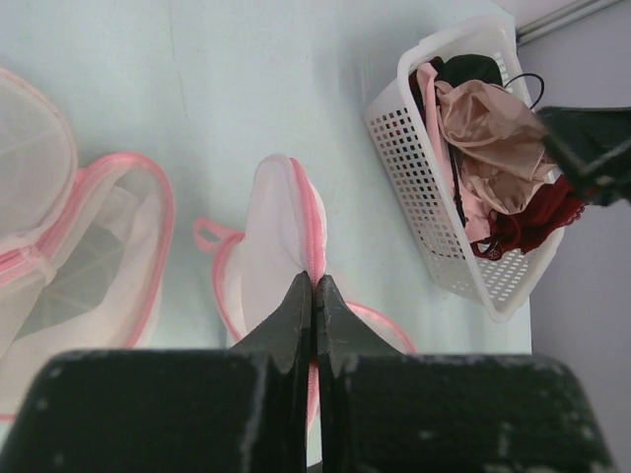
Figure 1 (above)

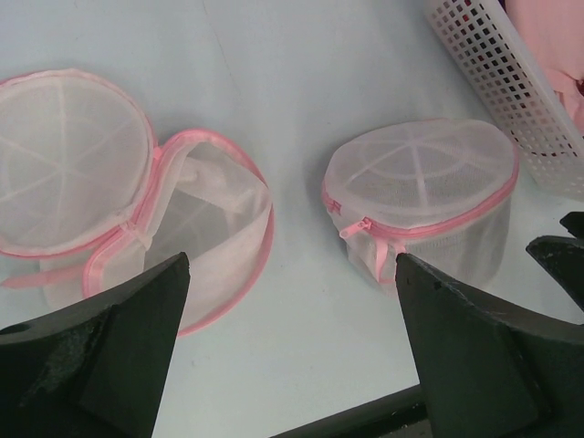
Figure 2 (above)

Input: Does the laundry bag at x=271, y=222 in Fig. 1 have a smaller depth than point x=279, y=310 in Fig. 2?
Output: Yes.
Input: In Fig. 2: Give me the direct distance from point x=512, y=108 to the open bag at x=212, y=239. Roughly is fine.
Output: 34 centimeters.
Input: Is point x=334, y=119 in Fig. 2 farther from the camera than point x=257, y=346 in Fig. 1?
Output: Yes.
